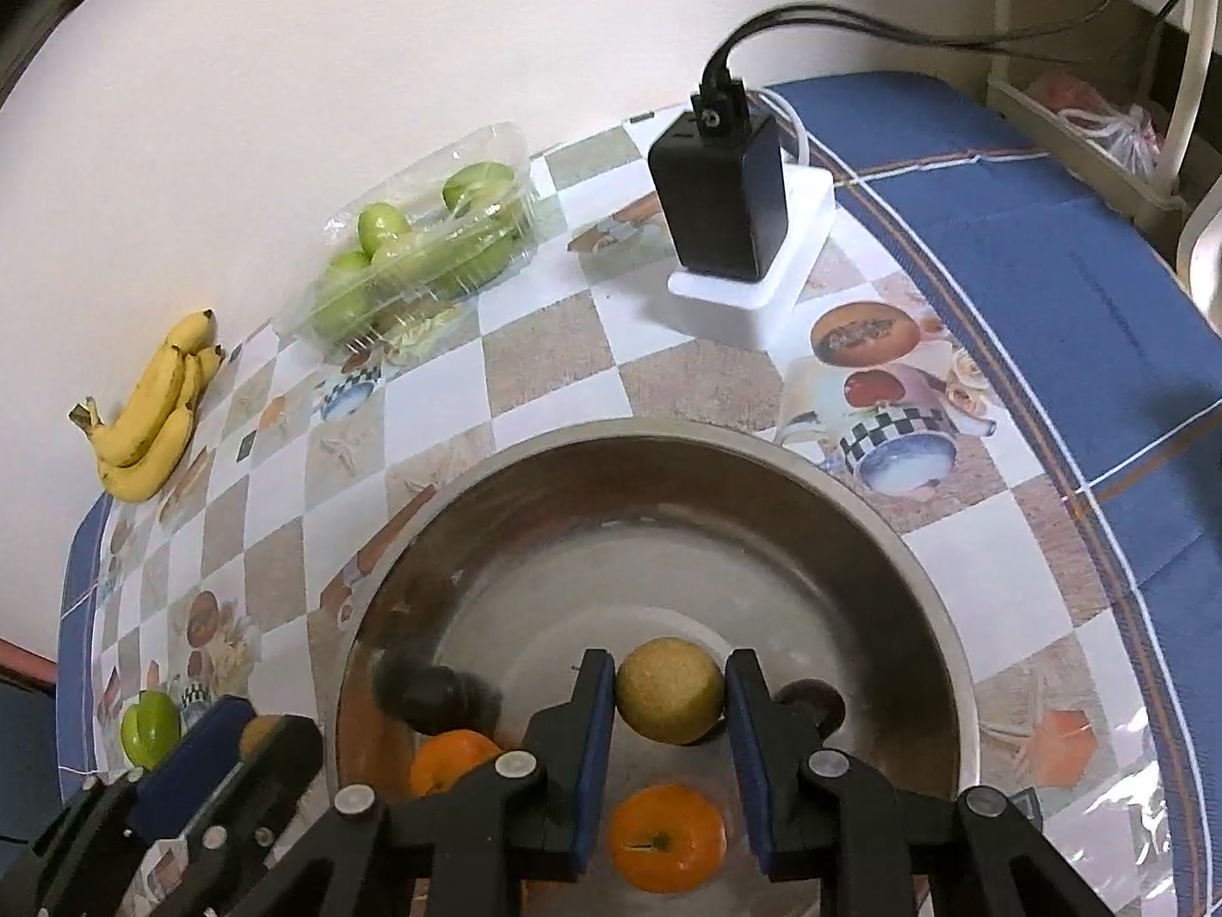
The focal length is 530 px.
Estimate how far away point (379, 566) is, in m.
0.194
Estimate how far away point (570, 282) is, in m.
0.270
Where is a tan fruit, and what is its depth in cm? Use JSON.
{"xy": [669, 690], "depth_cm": 11.2}
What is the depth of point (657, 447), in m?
0.186
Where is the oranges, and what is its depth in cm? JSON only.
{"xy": [667, 839], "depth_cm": 14.0}
